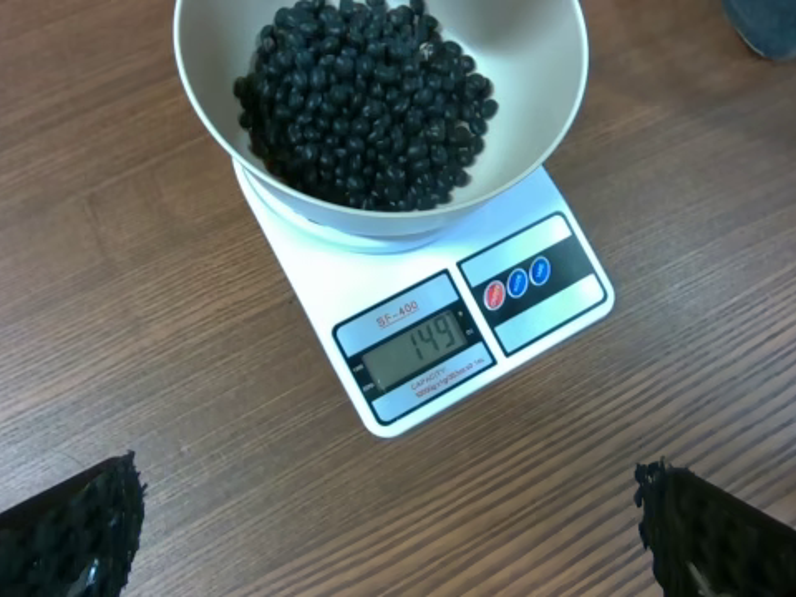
TCP delta to the bowl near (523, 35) (cm; positive means left and down and forward): (-5.8, -7.3, 22.2)
remaining fingertip advance to the scale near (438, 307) (cm): 17.5
the display offset from gripper (L/R) (cm; positive means left): -1.5
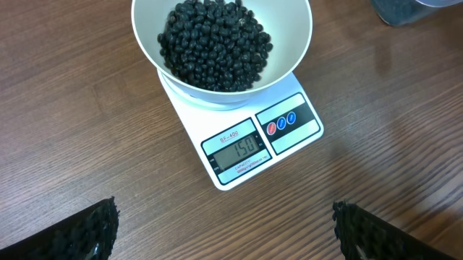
TCP delta to the white bowl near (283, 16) (cm; count left and down and forward as positive): (-5.8, -7.2, 22.2)
remaining fingertip advance to the display near (244, 147) (cm): 16.6
the display near (244, 147) offset from gripper (L/R) (cm; positive means left): -1.5
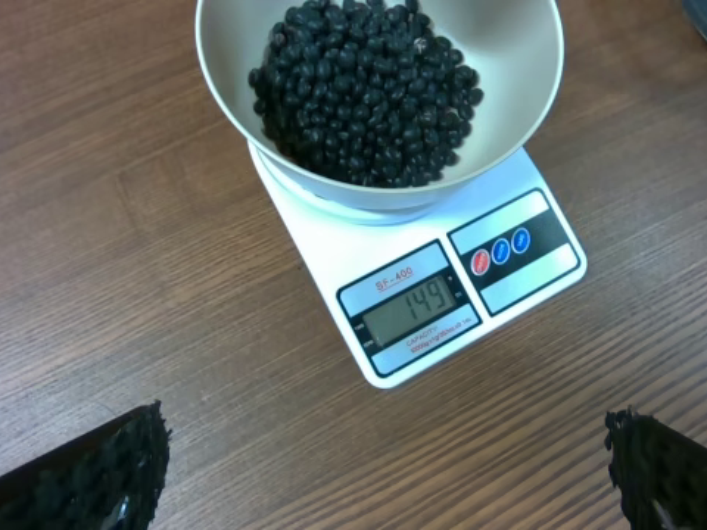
TCP delta to the bowl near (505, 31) (cm; positive means left and down and forward): (-5.8, -7.3, 22.2)
remaining fingertip advance to the display near (426, 301) (cm): 16.6
the display near (426, 301) offset from gripper (L/R) (cm; positive means left): -1.5
